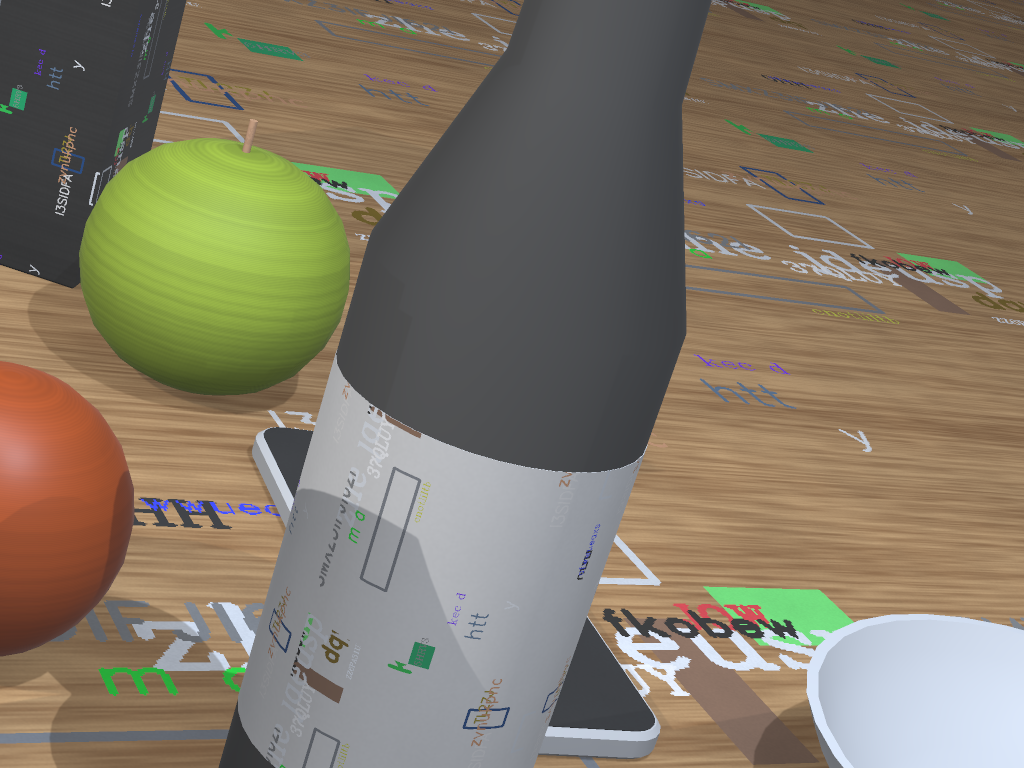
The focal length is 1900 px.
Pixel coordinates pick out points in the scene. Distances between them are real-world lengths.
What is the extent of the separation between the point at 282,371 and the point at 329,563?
0.251 meters

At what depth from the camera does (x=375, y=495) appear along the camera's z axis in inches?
13.06

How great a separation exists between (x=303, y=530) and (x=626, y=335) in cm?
7.2

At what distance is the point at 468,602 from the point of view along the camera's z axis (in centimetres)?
33.4

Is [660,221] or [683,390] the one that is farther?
[683,390]

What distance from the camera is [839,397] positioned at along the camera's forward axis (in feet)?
2.600

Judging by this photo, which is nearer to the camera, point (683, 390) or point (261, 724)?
point (261, 724)

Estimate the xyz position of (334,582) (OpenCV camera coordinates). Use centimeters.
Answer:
(-3.2, 3.6, 34.0)

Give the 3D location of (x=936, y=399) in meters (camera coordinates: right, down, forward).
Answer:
(0.186, 0.007, 0.830)

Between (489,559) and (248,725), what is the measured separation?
0.065 m

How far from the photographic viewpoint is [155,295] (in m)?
0.559

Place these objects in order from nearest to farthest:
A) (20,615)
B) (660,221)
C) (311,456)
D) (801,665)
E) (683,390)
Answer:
1. (660,221)
2. (311,456)
3. (20,615)
4. (801,665)
5. (683,390)

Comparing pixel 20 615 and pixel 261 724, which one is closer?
pixel 261 724

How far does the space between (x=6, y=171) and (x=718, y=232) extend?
0.444 m

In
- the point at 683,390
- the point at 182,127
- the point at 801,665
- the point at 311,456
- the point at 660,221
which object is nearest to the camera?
the point at 660,221

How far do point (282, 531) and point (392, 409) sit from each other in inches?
8.39

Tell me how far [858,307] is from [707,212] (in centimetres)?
12.2

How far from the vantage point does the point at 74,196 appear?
2.099ft

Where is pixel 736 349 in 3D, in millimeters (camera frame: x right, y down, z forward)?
(96, -15, 811)

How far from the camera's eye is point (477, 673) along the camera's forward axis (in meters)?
0.340

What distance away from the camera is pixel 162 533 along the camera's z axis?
51.0 centimetres

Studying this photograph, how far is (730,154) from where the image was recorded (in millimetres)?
1173

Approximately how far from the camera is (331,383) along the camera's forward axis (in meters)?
0.344
